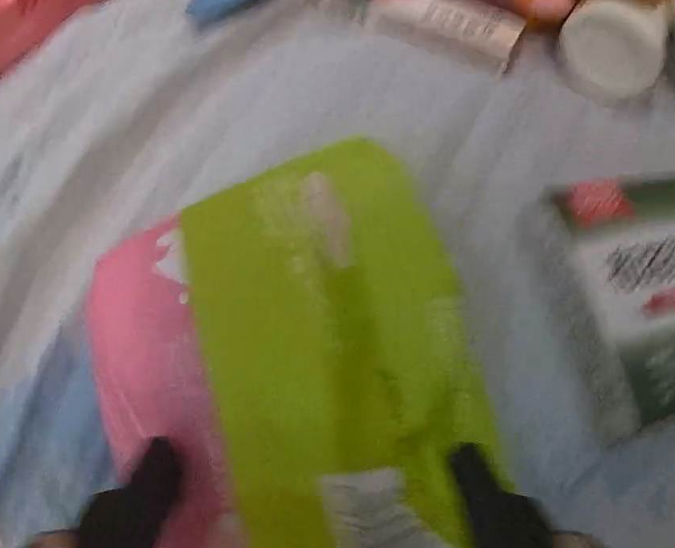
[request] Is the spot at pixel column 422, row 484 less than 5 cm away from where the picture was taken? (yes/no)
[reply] no
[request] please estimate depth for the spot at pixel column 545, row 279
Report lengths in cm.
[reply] 16.3
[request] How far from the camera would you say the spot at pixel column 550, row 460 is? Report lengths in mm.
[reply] 134
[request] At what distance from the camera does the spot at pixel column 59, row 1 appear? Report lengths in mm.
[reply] 219
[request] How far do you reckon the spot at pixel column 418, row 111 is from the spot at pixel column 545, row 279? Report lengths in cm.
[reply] 8.7
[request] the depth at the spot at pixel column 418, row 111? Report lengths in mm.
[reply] 198
